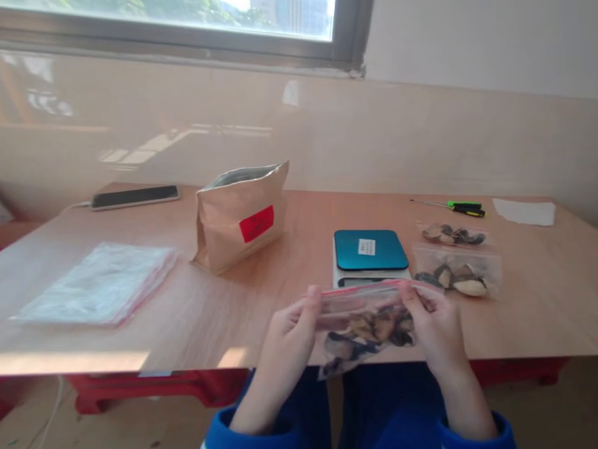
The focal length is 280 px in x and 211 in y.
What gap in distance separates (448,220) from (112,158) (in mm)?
2619

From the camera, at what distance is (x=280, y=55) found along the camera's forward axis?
517 millimetres

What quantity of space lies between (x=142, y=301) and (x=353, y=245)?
13.26 inches

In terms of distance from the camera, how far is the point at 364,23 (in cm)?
45.2

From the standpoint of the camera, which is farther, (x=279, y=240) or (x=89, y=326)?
(x=279, y=240)

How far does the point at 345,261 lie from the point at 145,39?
67.6 centimetres

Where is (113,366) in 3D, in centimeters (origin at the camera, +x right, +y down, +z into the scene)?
(-20.7, 21.4, 41.2)

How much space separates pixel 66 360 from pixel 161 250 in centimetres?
20.8

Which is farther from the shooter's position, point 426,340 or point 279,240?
point 279,240

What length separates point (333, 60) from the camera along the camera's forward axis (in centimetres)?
51.1

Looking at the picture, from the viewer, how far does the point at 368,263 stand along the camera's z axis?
501 mm

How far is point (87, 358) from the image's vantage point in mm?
426

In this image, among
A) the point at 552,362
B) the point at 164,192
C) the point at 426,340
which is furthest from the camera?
the point at 552,362

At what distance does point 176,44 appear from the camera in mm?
532

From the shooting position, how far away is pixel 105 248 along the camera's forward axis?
21.99 inches

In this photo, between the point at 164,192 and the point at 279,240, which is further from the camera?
the point at 164,192

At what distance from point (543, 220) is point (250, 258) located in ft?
2.332

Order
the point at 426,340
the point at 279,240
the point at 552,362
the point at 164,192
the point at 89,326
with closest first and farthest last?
1. the point at 426,340
2. the point at 89,326
3. the point at 279,240
4. the point at 164,192
5. the point at 552,362

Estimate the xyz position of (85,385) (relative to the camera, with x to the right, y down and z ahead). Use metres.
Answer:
(-0.469, 0.474, 0.829)

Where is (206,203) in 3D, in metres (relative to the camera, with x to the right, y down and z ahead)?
(-0.119, -0.039, 0.402)

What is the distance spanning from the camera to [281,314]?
0.305 metres

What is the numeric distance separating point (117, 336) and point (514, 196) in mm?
892

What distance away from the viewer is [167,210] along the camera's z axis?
27.24 inches
